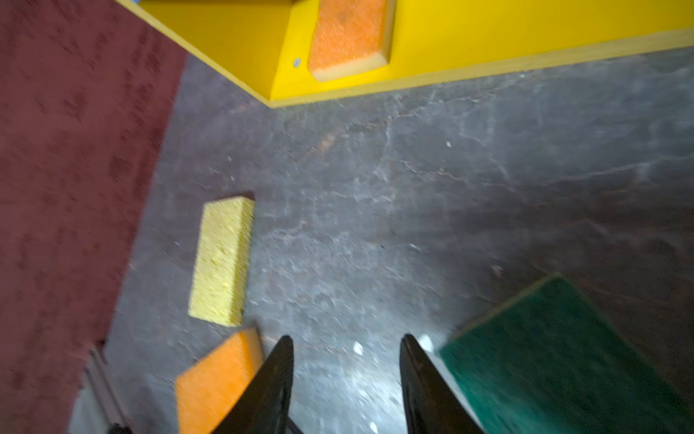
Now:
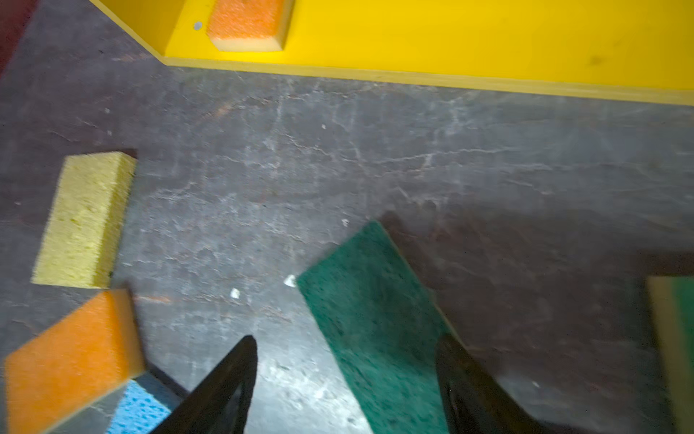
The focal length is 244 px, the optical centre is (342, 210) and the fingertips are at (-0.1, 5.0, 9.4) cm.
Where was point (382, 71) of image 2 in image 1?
[532, 56]
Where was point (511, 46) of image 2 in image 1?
out of view
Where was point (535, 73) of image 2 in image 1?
out of view
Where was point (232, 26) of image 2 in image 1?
[332, 53]
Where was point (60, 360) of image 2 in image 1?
[211, 392]
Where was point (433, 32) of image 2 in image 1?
out of view
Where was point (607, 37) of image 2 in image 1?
out of view
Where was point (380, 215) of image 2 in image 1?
[558, 262]
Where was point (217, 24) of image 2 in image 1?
[317, 56]
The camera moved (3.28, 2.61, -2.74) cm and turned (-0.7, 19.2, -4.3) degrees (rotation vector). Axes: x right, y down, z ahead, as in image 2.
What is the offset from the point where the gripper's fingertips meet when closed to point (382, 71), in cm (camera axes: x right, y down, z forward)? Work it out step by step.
In image 1: (532, 56)
Lens distortion: small
Corrected for the turn = (532, 56) rotated by (0.7, -19.2, 4.3) degrees = (434, 88)
Disparity in x = 434 - 382 = 52 px
Pixels from centre = 434 - 342 = 92 px
Depth = (focal length * move right - pixels from centre * move ahead) / disparity = (244 * 3.28 - 92 * (-2.74)) / 52 = (800.32 - (-252.08)) / 52 = 1052.4 / 52 = 20.2 cm
Right of the camera ≈ 3.3 cm
Down from the camera ≈ -10.8 cm
Offset = (right, down, depth) - fingertips = (3.3, -10.8, 20.2) - (-0.1, 5.0, 9.4) = (3.4, -15.8, 10.8) cm
Between the fingers? no
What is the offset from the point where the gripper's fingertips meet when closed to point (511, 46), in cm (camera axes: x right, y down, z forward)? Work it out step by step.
In image 1: out of view, so can't triangulate
Depth by eye ≈ 17.1 cm
Right of the camera ≈ 12.0 cm
Down from the camera ≈ -10.9 cm
Offset = (right, down, depth) - fingertips = (12.0, -10.9, 17.1) - (-0.1, 5.0, 9.4) = (12.1, -15.9, 7.7) cm
Between the fingers? no
